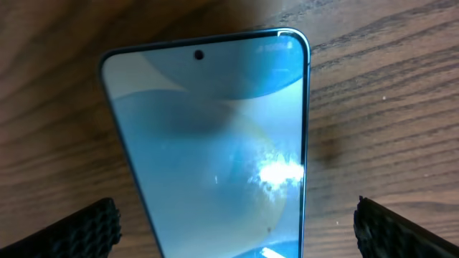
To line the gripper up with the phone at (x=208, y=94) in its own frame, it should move 0.7cm to the left and 4.6cm up.
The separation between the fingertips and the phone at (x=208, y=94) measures 4.8cm.
